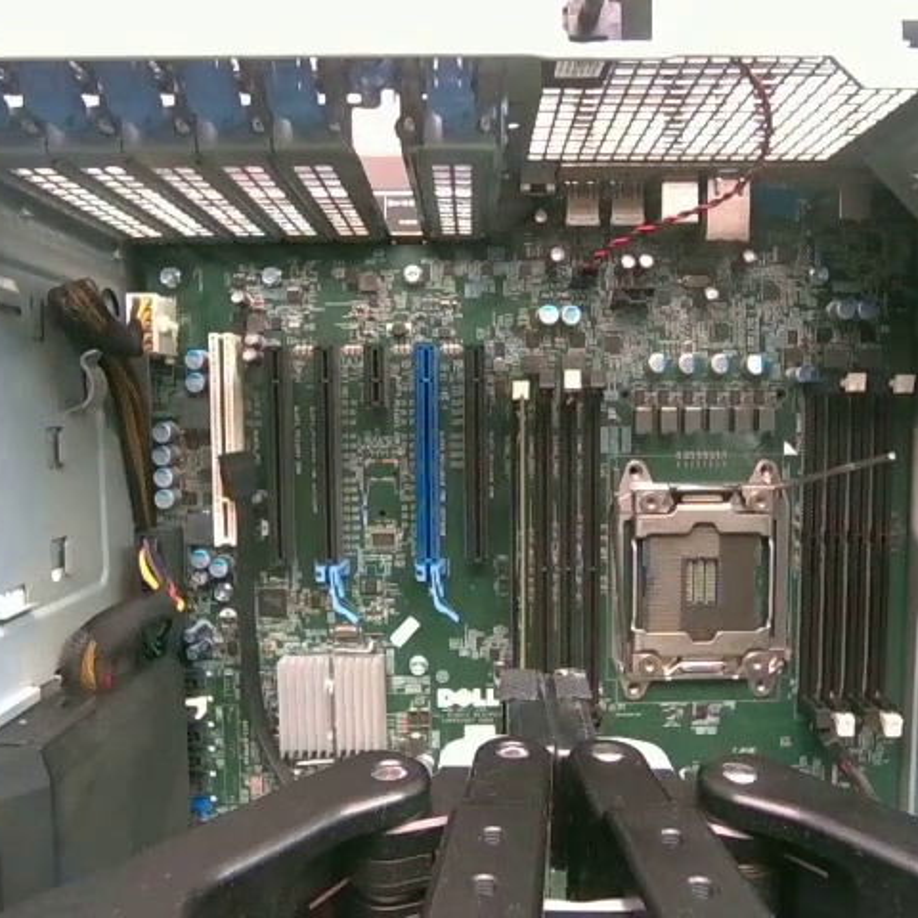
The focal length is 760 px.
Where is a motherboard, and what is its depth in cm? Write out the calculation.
Position in the image: (528, 450)
Endpoints: (160, 511), (905, 492)
Apparent size = √((905 - 160)² + (511 - 492)²) = 745 px
Real size ≈ 32.2 cm
Depth = focal length · real size / apparent size = 760 · 32.2 / 745 = 32.8 cm
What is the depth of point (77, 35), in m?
0.161
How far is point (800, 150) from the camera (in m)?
0.271
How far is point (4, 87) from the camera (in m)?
0.195
